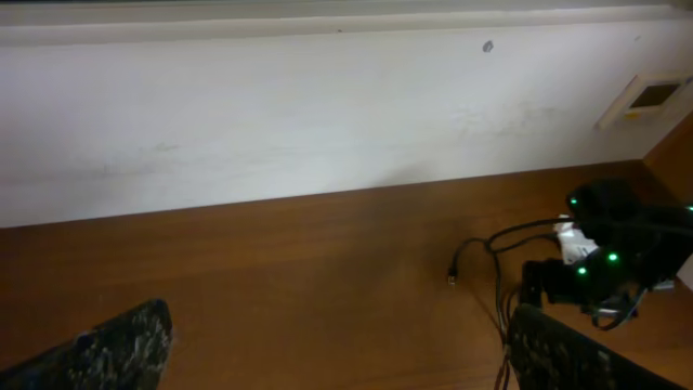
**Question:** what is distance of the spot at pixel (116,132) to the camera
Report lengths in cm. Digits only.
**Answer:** 55.3

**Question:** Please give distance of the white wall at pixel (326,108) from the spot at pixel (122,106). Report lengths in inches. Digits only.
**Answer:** 12.2

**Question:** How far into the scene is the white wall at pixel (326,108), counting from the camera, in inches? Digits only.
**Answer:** 23.5

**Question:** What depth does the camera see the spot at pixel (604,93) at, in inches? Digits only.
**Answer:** 27.5

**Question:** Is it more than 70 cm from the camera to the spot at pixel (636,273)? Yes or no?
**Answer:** no

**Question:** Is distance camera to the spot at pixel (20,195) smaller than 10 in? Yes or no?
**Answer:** no

